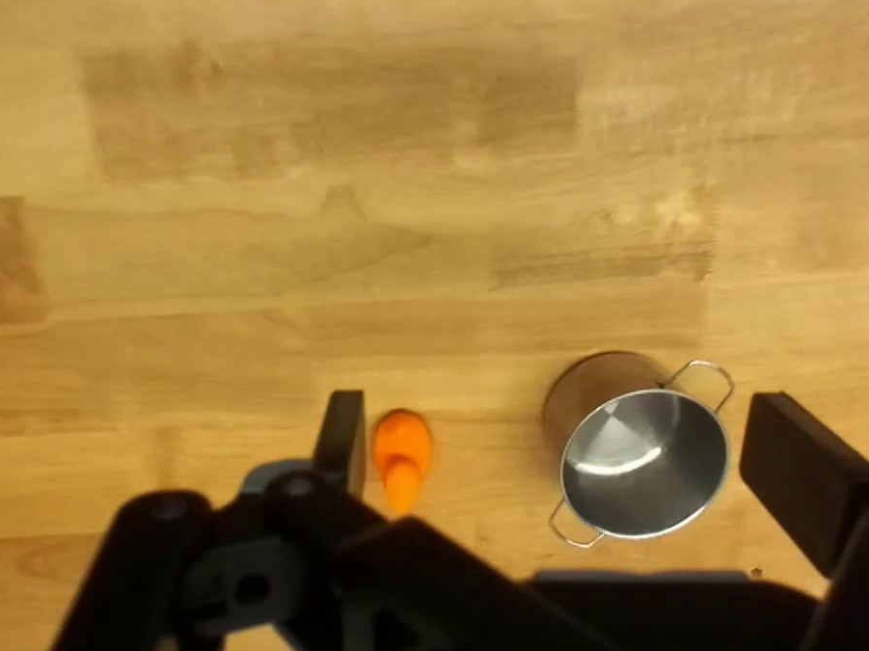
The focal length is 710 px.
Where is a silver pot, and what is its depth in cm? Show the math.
Position in the image: (635, 435)
Edges: (635, 354), (646, 538)
Apparent size = √((646 - 635)² + (538 - 354)²) = 184 px
True size ≈ 10.8 cm
Distance from the camera = focal length · true size / apparent size = 710 · 10.8 / 184 = 41.7 cm
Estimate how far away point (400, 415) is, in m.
0.44
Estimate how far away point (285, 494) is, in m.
0.11
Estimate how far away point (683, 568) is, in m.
0.50
